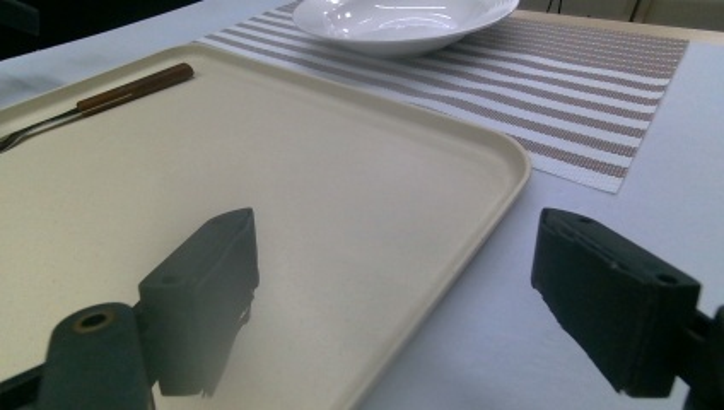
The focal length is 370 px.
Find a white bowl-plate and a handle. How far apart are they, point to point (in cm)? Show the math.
White bowl-plate: at (381, 28), depth ≈ 38.5 cm
Handle: at (171, 76), depth ≈ 33.1 cm
Gap across the image ≈ 20.3 cm
Depth gap = 38.5 - 33.1 = 5.4 cm
Total distance = √(gap across the image² + depth gap²) = √(20.3² + 5.4²) = 21.0 cm
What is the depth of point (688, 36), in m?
0.313
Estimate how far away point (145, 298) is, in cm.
6.3
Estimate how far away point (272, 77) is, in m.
0.318
